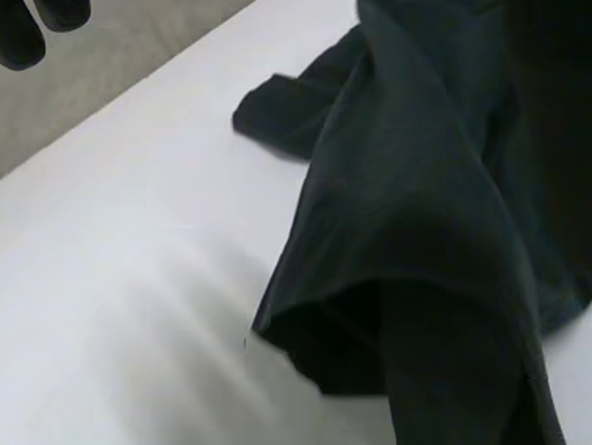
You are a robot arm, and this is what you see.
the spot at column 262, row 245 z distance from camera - 43 centimetres
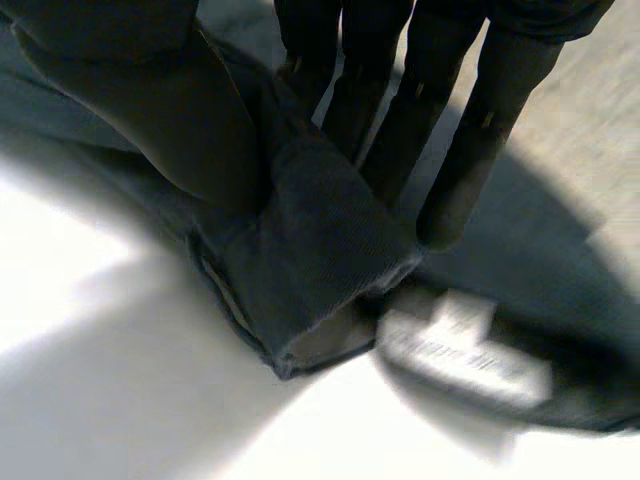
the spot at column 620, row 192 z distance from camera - 50 centimetres
